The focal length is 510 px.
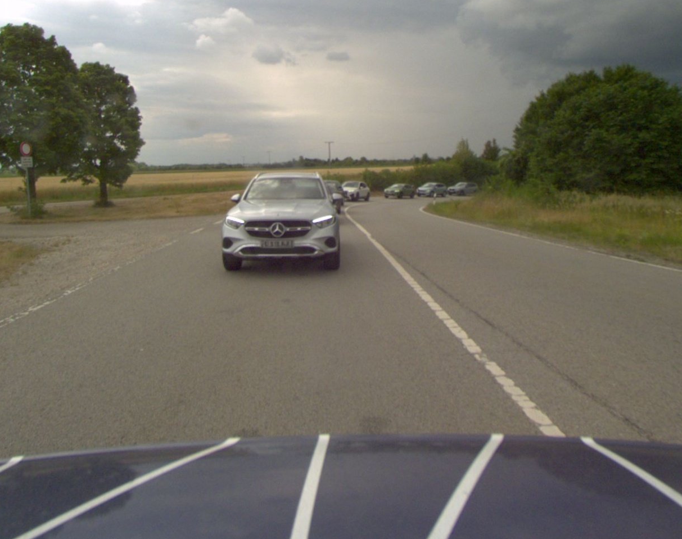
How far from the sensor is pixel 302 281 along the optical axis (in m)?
8.22

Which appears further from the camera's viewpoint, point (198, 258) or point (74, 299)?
point (198, 258)

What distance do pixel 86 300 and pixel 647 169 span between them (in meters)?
23.8

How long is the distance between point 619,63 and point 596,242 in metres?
25.9

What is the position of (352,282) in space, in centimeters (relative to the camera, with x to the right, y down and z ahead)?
(16, 16, 811)

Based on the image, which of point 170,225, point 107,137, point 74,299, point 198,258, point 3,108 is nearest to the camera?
point 74,299

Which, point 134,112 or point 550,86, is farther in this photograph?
point 550,86

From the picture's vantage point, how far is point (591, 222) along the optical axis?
58.1ft

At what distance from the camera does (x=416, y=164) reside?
2725 inches

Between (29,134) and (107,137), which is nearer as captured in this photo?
(29,134)

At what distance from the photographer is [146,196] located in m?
38.1

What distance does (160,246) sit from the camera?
12.7 metres

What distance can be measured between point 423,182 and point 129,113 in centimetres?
4701

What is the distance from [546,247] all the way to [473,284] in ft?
17.8

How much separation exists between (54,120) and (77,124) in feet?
3.24

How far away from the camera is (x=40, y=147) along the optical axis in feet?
66.4

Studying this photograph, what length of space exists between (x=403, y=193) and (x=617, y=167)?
29255mm

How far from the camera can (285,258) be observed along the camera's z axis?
7658mm

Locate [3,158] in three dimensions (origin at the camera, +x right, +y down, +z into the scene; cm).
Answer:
(-1455, -473, 2107)

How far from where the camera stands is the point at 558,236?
49.7 ft

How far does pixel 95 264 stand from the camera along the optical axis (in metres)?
10.6

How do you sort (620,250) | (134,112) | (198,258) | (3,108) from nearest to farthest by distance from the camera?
(198,258), (620,250), (3,108), (134,112)

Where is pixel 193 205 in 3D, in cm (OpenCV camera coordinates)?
(-817, -358, 2775)
